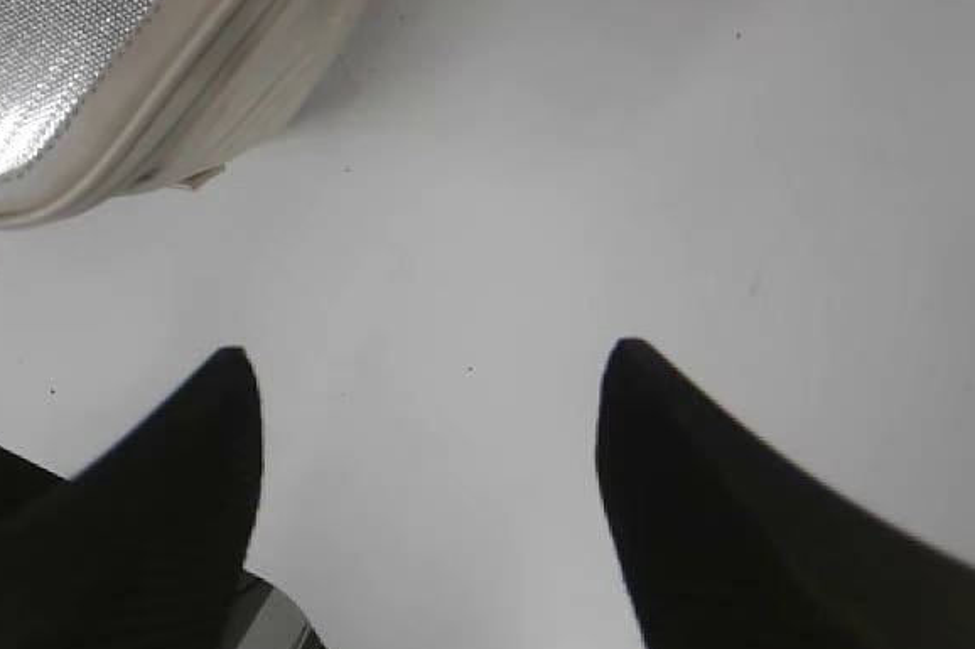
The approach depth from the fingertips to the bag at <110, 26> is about 8.9 centimetres.
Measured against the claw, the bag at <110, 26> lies left.
